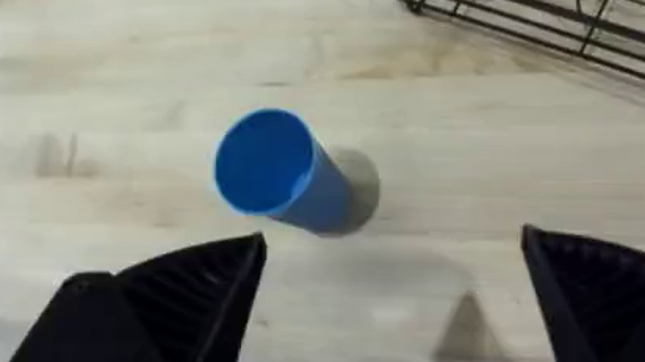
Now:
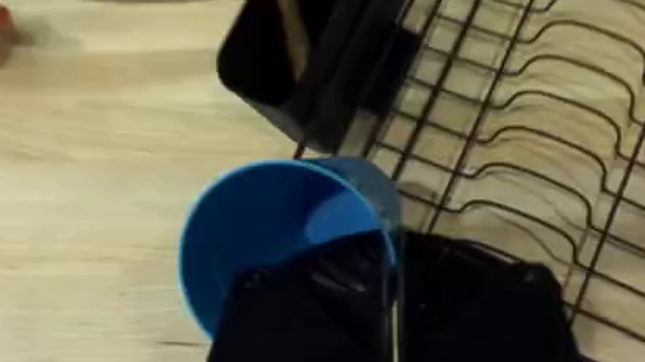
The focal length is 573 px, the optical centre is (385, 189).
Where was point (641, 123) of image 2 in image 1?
out of view
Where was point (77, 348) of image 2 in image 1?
[201, 89]
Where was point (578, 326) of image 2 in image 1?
[600, 41]
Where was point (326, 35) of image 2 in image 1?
out of view
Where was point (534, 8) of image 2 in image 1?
out of view
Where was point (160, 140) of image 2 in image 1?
out of view
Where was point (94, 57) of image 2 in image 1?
out of view
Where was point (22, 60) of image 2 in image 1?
out of view
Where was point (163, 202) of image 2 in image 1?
out of view
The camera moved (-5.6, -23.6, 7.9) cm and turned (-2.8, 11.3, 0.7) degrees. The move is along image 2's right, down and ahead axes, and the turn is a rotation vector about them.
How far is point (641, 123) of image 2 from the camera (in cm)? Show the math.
Match in image 1: out of view, so can't triangulate
Depth ~ 41.4 cm
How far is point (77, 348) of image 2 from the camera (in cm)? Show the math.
Match in image 1: (201, 89)
Lens distortion: small
Without the rotation = (201, 89) rotated by (2.8, -11.3, -0.7) degrees = (62, 53)
Disparity in y = 53 - 348 = -295 px
Pixels from centre = 53 - 189 = -136 px
Depth = (focal length * move down - pixels from centre * move ahead) / disparity = (573 * (-23.6) - (-136) * 7.9) / (-295) = (-13522.8 - (-1074.4)) / (-295) = -12448.4 / (-295) = 42.2 cm
